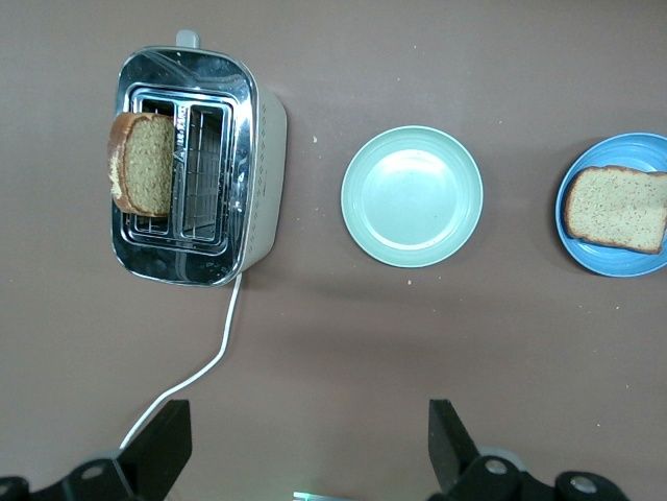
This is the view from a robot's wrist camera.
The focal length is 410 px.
**Question:** How wide does the mint-green plate at (411, 193) measure in inches? Leave out the unit.
**Answer:** 7.8

**Question:** Depth-wise, the toaster at (219, 227) or the mint-green plate at (411, 193): which comes first?
**Answer:** toaster

**Question:** Which is closest to the camera between the blue plate at (638, 150) and the bread slice at (142, 136)?
**Answer:** bread slice

